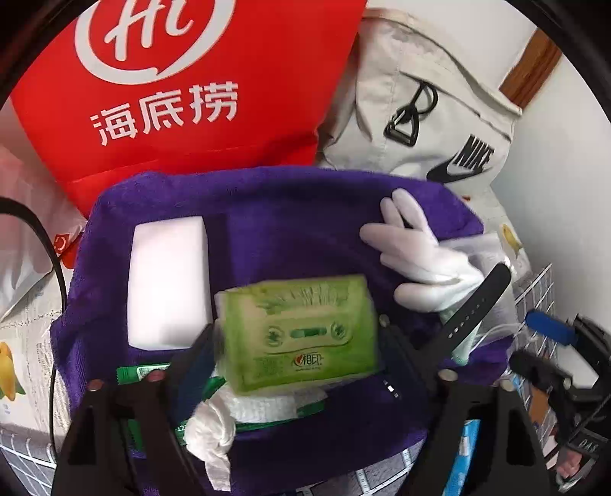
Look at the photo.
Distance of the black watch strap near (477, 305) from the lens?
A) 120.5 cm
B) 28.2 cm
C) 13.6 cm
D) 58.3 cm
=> C)
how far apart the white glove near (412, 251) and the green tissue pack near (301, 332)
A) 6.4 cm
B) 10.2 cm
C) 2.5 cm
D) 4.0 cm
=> B)
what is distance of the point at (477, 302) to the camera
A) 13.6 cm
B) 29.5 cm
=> A)
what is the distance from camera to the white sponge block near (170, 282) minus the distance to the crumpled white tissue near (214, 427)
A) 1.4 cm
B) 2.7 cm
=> B)
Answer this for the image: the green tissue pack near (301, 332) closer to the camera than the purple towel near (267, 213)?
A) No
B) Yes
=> B)
